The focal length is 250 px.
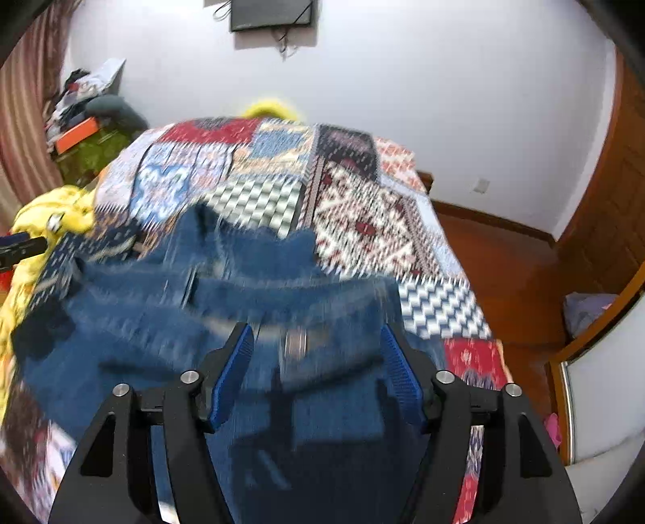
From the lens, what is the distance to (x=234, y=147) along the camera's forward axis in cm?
46.8

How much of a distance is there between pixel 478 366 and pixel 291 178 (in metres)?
0.364

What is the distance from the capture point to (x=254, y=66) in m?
0.903

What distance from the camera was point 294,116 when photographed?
3.605 ft

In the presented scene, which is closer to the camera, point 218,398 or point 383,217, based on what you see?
point 218,398

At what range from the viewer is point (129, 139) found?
1.129 m

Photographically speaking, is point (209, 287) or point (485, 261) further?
point (485, 261)

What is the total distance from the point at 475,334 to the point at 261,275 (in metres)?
0.259

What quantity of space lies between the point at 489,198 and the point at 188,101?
6.176 ft

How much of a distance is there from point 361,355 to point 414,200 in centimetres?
38.8

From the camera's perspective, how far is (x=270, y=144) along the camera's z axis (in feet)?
1.545

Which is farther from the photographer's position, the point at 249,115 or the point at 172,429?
the point at 249,115

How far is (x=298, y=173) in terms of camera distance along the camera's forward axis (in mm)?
380

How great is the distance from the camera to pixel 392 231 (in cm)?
38.9

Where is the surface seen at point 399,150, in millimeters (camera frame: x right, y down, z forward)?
(225, -310, 584)

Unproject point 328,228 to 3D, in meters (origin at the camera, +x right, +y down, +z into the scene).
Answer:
(0.020, -0.056, 0.361)

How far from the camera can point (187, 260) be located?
0.229m
